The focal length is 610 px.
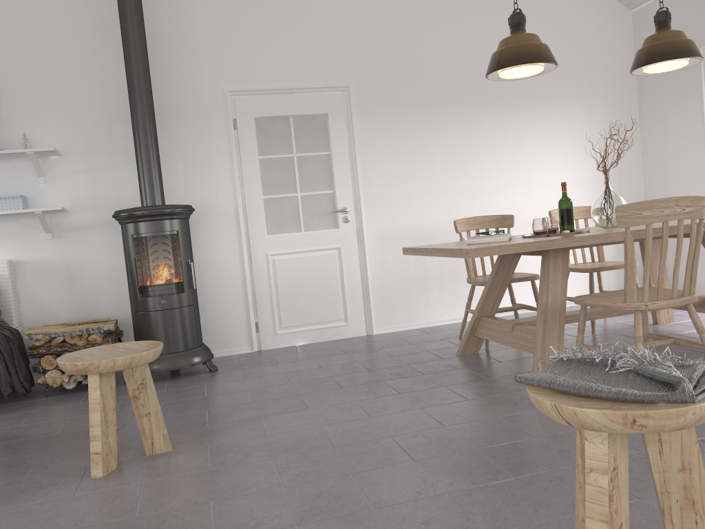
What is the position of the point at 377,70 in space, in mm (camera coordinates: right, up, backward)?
(208, 1605, -5056)

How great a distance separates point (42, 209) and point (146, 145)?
0.85m

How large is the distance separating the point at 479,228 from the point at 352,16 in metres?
2.04

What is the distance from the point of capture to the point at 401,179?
5.14 m

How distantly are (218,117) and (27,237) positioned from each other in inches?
65.5

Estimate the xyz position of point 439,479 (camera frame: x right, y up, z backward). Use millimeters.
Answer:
(304, -751, -2132)

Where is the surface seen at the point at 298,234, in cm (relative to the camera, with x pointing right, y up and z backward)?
(-44, 24, -494)

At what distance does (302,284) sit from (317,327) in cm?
37

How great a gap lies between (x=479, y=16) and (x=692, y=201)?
3.26m

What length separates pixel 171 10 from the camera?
464 centimetres

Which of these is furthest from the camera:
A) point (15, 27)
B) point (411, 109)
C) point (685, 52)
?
point (411, 109)

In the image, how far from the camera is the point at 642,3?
546 centimetres

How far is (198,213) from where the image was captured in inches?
187

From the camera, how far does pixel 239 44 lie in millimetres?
4775

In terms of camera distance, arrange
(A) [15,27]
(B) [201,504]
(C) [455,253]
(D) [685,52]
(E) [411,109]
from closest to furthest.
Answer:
(B) [201,504]
(C) [455,253]
(D) [685,52]
(A) [15,27]
(E) [411,109]

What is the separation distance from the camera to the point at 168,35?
15.2 feet

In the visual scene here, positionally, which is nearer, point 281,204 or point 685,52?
point 685,52

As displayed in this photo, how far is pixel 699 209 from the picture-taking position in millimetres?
2635

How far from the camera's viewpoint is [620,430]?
1.27 meters

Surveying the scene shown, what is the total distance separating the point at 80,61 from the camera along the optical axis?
4.50 metres

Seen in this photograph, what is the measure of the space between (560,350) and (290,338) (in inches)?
94.0
